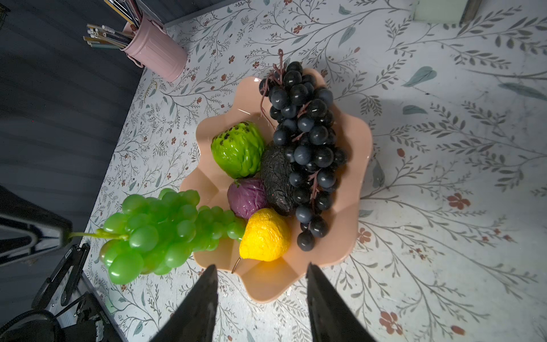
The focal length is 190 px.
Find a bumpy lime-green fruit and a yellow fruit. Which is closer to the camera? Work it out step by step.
Bumpy lime-green fruit: at (238, 145), depth ≈ 23.6 cm
Yellow fruit: at (265, 244), depth ≈ 19.9 cm
Comparison: 19.9 < 23.6
Answer: yellow fruit
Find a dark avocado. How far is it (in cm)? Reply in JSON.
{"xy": [276, 170], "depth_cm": 22.3}
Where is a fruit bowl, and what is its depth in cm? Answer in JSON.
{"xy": [266, 278], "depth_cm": 20.1}
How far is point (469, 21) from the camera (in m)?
0.209
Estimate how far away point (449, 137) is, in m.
0.196
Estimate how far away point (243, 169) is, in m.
0.246
